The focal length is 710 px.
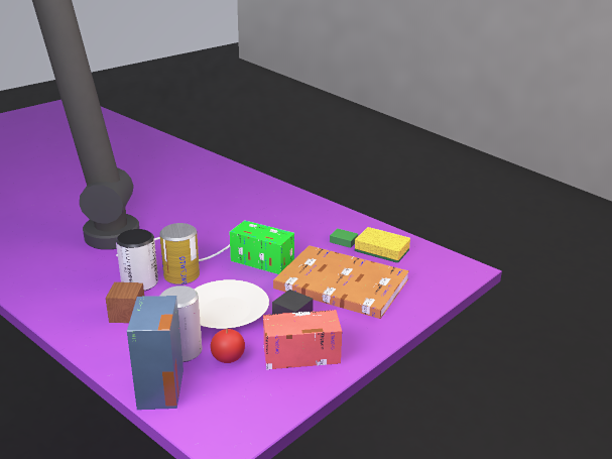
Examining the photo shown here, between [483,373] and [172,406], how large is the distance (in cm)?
170.0

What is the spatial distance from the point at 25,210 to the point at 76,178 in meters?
0.207

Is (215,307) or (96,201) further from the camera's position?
(96,201)

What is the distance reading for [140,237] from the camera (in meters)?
1.431

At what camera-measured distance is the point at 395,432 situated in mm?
2331

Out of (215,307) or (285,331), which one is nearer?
(285,331)

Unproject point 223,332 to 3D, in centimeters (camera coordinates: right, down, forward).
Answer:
(-14.4, 17.9, 124.6)

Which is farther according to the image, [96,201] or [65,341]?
[96,201]

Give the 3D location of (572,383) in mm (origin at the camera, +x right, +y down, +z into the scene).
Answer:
(973, 565, 2542)

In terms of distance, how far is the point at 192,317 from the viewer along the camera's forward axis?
1.222 metres

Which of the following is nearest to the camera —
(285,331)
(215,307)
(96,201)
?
(285,331)

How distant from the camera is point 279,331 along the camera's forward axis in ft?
4.005

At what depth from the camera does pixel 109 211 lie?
1570mm

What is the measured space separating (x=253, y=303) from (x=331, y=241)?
1.006ft

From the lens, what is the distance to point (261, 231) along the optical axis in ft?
5.032

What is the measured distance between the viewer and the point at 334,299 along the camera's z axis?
140.9cm

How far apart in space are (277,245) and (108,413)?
1248 mm

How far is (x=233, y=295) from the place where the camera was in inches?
56.61

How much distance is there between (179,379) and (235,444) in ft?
0.543

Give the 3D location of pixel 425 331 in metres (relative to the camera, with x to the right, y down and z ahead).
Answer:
(0.232, 0.197, 1.356)

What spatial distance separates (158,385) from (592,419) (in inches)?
70.37

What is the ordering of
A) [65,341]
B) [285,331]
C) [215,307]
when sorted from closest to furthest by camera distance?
[285,331], [65,341], [215,307]

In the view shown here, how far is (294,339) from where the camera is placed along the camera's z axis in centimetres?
121.8
